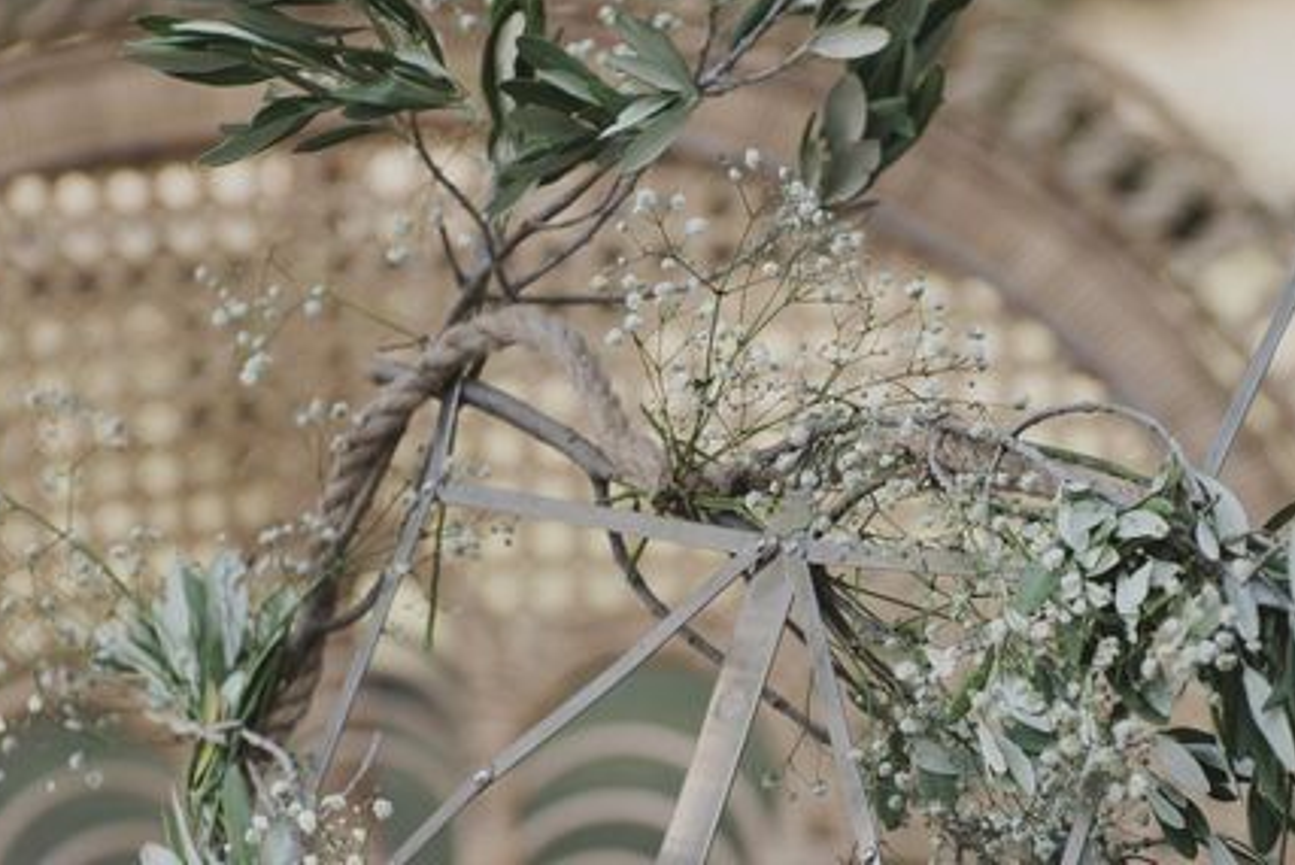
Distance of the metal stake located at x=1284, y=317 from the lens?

1.60 metres.

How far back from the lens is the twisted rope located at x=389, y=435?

1.71 metres.

